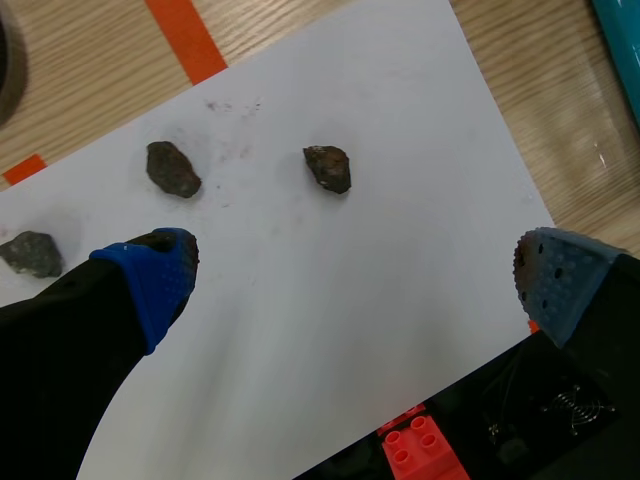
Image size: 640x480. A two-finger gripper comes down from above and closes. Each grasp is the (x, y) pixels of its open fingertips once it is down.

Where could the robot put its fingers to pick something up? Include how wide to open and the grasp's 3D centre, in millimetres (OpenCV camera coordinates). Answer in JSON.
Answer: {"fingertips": [[296, 129], [354, 211]], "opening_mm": 51, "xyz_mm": [1, -39, 202]}

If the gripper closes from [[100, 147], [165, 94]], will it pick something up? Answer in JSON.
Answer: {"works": false, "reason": "misses"}

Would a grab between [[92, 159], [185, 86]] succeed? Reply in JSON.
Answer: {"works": false, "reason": "misses"}

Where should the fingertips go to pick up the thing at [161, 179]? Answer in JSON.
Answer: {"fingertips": [[142, 197], [207, 146]]}

